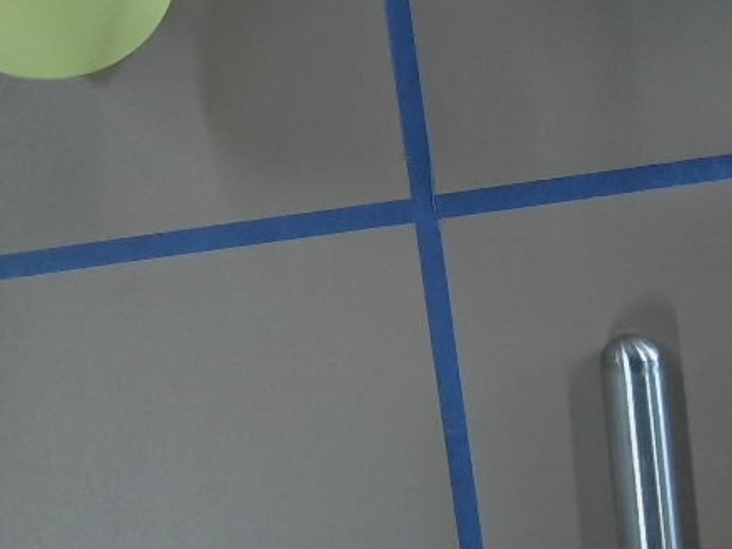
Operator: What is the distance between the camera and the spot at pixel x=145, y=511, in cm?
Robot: 33.0
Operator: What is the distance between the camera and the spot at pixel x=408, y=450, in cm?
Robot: 32.1
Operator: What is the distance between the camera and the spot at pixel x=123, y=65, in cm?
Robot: 31.2
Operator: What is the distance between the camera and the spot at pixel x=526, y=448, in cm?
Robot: 31.8
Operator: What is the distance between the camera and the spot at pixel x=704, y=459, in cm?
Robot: 31.4
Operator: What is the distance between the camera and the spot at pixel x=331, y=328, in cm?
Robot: 31.8
